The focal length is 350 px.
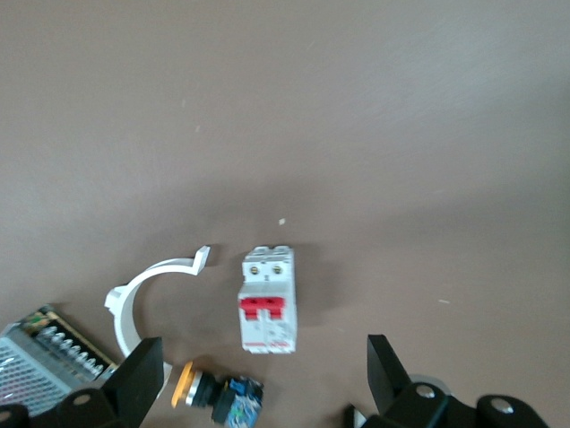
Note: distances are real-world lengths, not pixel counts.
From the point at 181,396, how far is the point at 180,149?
0.218 metres

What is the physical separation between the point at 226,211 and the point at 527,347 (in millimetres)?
295

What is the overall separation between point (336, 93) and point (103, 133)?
202 mm

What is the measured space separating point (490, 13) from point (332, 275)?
24.0cm

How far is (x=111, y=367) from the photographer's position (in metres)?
0.336

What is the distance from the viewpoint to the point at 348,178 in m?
0.291

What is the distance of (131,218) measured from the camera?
0.313 m

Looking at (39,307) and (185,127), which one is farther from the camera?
(39,307)

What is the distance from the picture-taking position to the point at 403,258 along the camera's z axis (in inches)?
11.79

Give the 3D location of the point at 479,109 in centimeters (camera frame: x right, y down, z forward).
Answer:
(15.4, -8.2, 27.2)

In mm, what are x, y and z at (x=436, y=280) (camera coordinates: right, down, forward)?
(132, 58, 301)

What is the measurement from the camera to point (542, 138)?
0.272 meters

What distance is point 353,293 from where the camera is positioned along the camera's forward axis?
12.18 inches

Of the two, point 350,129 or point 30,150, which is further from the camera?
point 30,150

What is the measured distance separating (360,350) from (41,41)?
38.5 cm

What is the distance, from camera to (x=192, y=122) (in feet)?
0.960

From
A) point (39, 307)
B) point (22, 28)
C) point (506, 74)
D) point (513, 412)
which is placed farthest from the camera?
point (39, 307)

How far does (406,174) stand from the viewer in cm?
28.6

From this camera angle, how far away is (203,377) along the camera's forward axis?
31.6 centimetres

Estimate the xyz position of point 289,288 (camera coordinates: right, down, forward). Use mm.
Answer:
(3, 55, 258)

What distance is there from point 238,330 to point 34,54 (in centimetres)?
29.8

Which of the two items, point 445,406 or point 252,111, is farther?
point 252,111

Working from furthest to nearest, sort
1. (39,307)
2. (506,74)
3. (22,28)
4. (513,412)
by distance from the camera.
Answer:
(39,307), (22,28), (506,74), (513,412)
